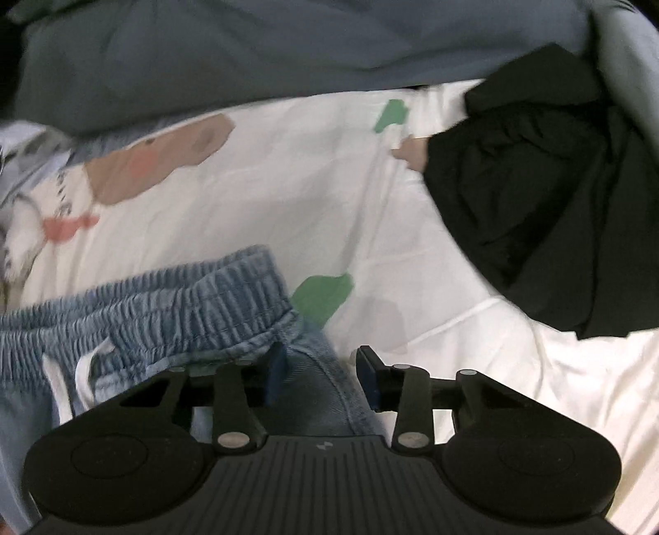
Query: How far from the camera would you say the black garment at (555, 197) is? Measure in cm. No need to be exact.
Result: 17
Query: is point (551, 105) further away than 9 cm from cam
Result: yep
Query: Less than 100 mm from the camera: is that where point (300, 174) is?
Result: nope
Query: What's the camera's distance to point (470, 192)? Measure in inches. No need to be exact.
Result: 8
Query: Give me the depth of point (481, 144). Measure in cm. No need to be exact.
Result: 21
